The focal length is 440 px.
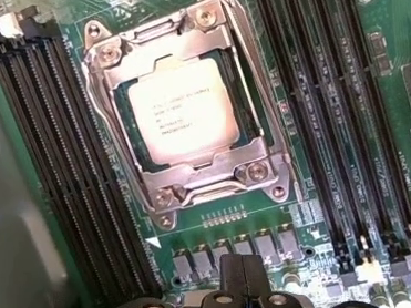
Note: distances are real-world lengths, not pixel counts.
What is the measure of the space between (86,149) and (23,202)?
1.77 inches

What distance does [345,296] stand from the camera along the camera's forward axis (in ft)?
0.669

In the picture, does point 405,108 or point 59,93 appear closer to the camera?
point 405,108

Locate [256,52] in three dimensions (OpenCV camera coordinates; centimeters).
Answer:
(2.1, -4.3, 18.2)

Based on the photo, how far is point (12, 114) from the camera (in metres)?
0.210

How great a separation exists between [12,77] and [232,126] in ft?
0.350

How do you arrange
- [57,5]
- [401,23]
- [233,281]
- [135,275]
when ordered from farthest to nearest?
1. [135,275]
2. [57,5]
3. [401,23]
4. [233,281]

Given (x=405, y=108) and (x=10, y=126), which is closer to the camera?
(x=405, y=108)

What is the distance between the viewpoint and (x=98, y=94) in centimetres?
20.0

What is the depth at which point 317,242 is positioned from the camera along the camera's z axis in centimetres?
20.0

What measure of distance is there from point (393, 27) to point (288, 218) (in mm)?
93

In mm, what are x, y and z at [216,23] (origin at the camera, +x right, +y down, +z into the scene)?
(5, -54, 179)

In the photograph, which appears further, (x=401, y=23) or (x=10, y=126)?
(x=10, y=126)

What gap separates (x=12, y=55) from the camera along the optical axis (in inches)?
7.91

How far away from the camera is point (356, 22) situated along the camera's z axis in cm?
17.1

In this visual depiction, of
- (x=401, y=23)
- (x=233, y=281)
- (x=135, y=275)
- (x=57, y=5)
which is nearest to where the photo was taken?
(x=233, y=281)

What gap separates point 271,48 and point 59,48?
0.311 ft

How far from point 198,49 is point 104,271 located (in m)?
0.122

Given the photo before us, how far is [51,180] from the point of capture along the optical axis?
8.47 inches

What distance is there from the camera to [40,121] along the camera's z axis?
0.685 ft

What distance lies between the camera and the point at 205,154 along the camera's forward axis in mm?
193

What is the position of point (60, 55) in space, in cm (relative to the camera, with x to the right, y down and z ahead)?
(-6.6, -4.5, 19.7)

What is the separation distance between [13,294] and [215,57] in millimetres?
140
